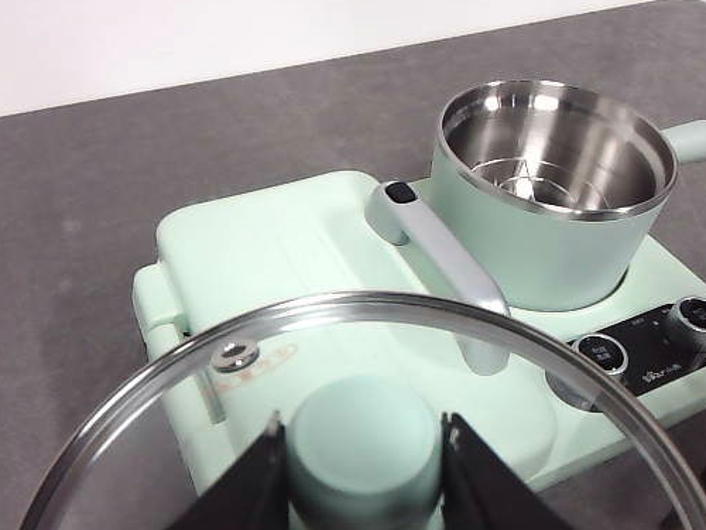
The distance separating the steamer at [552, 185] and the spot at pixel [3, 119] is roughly 53.3 centimetres.
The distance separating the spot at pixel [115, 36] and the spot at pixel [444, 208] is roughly 42.2 centimetres.
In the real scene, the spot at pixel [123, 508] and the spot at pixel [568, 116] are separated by 42.4 centimetres, point to point.
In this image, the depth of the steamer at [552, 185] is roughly 49.6 centimetres.
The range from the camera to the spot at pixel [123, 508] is 16.4 centimetres.
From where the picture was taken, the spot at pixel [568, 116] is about 48.3 centimetres away.
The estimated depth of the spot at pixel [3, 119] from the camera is 65.4 centimetres.
